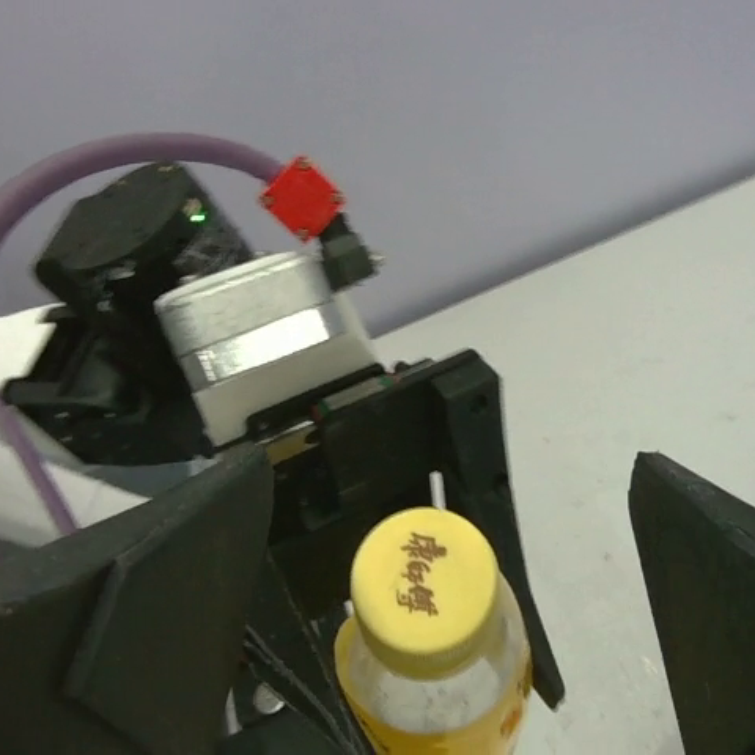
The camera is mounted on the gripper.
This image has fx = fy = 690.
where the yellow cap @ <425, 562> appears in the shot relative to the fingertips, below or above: below
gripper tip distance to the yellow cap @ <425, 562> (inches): 0.9
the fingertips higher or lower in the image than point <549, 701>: higher
